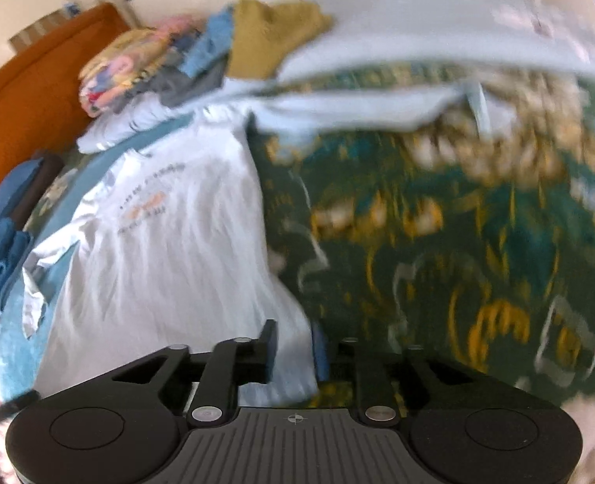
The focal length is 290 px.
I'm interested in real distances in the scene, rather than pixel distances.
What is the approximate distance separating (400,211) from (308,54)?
347 millimetres

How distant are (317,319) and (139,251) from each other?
229 mm

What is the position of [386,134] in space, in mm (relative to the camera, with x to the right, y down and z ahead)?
(93, -113, 283)

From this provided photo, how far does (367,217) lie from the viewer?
0.225m

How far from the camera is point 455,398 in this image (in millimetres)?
56

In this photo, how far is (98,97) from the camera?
996 mm

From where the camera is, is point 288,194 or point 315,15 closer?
point 288,194

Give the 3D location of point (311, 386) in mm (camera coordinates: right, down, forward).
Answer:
(8, 79, 147)

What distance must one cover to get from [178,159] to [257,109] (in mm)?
144

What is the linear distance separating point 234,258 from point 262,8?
1.581ft

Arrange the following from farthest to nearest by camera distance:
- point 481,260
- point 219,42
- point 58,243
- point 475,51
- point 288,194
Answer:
1. point 219,42
2. point 58,243
3. point 475,51
4. point 288,194
5. point 481,260

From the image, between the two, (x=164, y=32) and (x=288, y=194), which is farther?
(x=164, y=32)

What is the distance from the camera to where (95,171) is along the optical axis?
0.610 metres

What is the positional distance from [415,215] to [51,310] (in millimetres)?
496

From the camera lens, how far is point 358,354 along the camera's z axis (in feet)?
0.285

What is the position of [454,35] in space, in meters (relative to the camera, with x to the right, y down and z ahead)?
(0.244, -0.328, 0.325)

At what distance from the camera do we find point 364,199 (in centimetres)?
23.8

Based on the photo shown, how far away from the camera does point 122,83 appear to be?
94.9cm

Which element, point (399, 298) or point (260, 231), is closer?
point (399, 298)

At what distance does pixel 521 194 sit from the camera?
18.7 cm

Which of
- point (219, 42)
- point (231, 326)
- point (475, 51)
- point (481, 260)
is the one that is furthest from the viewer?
point (219, 42)

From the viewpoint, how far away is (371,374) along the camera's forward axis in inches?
2.88

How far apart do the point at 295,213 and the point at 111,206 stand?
13.95 inches
